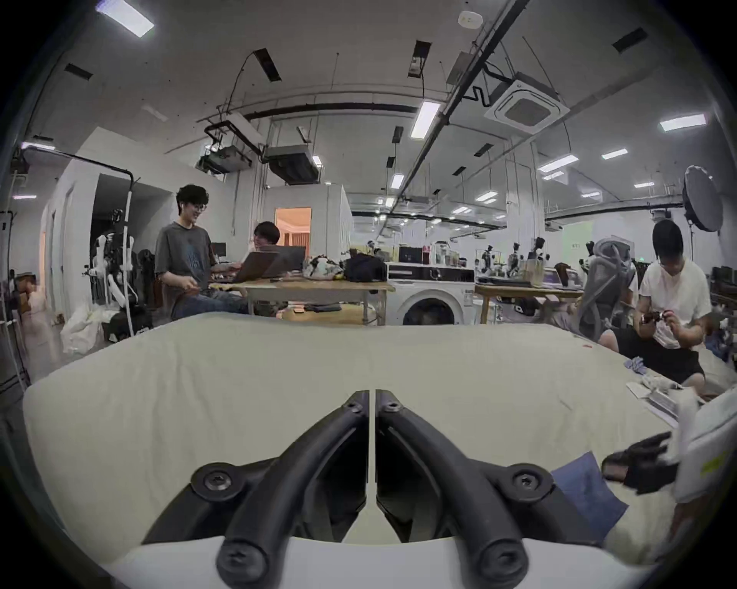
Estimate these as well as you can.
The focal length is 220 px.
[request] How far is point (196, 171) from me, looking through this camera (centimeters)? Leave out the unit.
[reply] 347.8
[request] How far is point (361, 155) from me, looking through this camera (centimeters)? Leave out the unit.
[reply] 704.1
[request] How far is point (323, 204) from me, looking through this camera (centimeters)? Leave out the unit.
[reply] 574.9
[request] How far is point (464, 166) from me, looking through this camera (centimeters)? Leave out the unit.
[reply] 735.6
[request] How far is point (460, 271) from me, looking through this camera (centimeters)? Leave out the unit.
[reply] 129.5
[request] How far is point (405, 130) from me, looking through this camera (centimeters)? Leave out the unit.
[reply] 552.3
